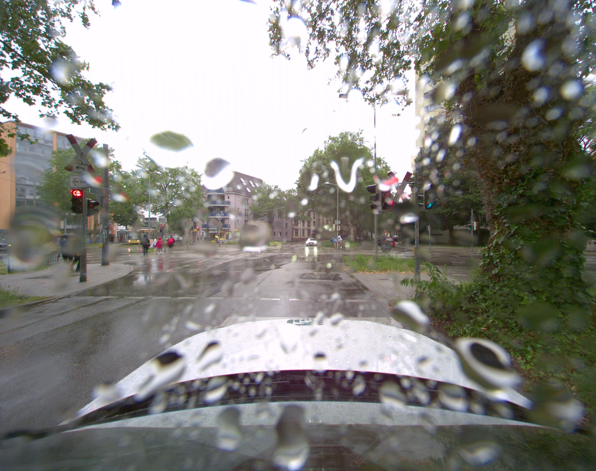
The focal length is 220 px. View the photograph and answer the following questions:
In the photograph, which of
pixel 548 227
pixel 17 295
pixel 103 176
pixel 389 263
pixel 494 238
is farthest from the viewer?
pixel 494 238

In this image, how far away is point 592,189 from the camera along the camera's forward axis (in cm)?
2052

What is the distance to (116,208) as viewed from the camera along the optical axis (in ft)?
27.2

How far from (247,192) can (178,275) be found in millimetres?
50548

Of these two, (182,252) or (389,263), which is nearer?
(389,263)

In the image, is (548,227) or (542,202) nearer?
(542,202)

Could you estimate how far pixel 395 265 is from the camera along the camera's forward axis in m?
9.82

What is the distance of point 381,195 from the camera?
23.2 ft

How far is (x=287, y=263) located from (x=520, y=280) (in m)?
9.48

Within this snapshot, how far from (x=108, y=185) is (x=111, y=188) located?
0.19 metres

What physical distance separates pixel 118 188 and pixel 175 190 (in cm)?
2969

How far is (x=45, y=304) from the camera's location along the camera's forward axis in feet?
16.8

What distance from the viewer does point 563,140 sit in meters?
2.80

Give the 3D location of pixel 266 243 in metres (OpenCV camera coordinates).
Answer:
(-5.84, 1.54, 36.38)

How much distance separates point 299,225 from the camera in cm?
7689

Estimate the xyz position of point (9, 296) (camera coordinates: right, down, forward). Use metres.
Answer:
(-6.93, 1.45, 5.28)

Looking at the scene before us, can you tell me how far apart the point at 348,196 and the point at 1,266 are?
3420 cm

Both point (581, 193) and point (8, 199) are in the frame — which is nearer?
point (581, 193)

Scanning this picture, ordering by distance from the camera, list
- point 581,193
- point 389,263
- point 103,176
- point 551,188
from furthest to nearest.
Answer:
1. point 551,188
2. point 581,193
3. point 389,263
4. point 103,176

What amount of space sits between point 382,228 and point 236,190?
5125 centimetres

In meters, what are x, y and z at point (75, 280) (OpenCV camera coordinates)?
(-8.10, 1.64, 7.98)

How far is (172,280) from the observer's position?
1849 cm

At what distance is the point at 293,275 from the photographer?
27.3 ft
